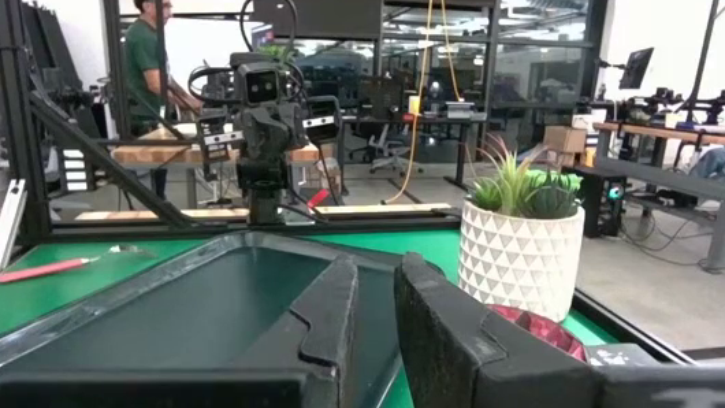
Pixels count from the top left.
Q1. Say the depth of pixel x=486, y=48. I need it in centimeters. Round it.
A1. Around 480 cm.

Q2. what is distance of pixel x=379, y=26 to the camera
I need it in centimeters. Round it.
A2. Roughly 442 cm.

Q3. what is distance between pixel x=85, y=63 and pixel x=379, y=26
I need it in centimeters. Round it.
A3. Close to 265 cm.

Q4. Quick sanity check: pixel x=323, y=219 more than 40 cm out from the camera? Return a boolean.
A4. true

